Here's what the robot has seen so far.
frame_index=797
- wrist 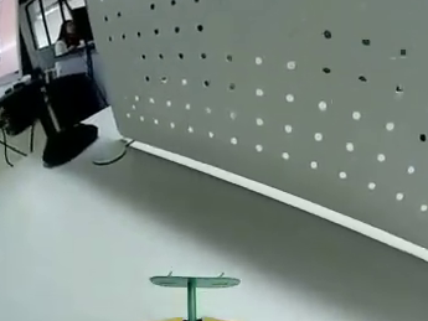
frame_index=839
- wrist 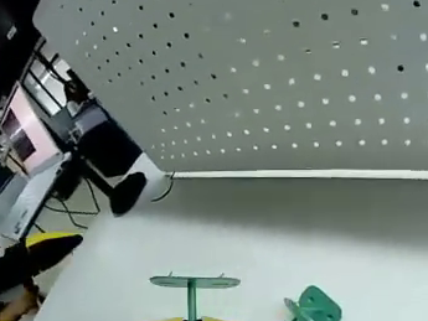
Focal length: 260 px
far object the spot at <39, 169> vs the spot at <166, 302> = The spot at <39, 169>.
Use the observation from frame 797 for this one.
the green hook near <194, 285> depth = 12 cm.
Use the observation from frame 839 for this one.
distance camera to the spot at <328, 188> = 28 cm.
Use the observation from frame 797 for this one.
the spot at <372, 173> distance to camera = 18 cm.
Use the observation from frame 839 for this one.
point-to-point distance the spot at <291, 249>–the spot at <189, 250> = 14 cm.
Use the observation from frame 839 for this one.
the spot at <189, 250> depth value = 32 cm.
